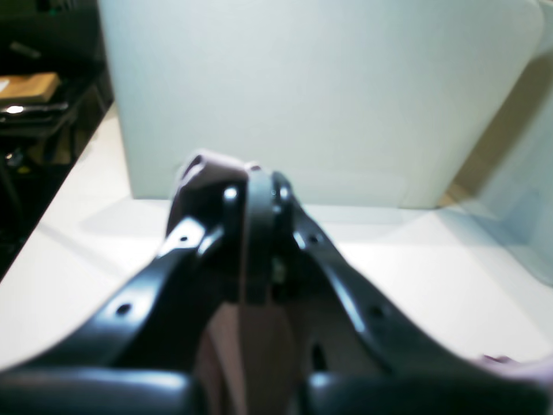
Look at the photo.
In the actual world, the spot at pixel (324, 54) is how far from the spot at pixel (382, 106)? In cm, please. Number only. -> 15.7
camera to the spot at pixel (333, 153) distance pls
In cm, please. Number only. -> 67.5
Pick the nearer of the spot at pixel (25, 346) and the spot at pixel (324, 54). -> spot at pixel (25, 346)
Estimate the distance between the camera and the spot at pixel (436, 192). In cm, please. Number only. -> 77.8
